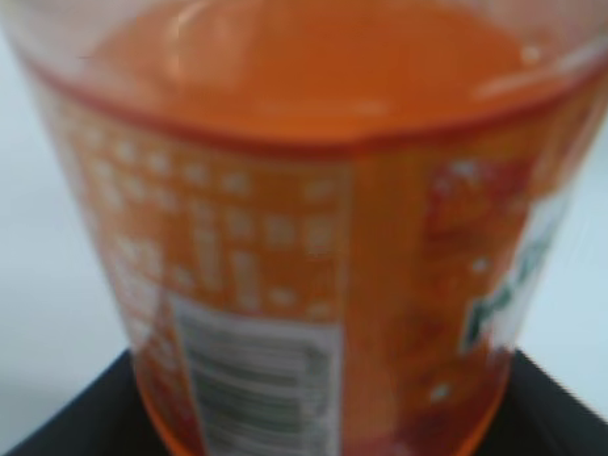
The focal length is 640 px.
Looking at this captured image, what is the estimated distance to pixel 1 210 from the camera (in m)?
0.25

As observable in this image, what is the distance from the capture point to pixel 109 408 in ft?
0.30

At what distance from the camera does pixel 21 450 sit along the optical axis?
0.08m

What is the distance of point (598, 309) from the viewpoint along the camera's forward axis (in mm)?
216

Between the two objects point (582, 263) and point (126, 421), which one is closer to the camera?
point (126, 421)

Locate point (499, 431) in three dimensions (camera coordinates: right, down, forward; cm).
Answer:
(2.9, 3.0, 10.0)

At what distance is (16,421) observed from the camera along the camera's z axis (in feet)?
0.62

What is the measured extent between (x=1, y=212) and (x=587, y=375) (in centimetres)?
21.1

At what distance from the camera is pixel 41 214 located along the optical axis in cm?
24.6

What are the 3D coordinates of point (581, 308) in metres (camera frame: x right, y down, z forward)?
(0.091, 0.026, 0.217)

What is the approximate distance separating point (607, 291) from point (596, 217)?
0.03 metres

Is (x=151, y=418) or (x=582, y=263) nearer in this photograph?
(x=151, y=418)

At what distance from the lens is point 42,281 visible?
8.85 inches

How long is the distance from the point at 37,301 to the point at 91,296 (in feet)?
0.06

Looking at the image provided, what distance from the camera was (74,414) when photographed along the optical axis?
90 mm

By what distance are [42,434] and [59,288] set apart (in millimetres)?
146

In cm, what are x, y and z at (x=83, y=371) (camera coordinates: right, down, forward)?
(-6.7, 4.3, 20.2)

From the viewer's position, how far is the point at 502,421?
9.8 cm

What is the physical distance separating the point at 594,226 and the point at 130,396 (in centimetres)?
19.8
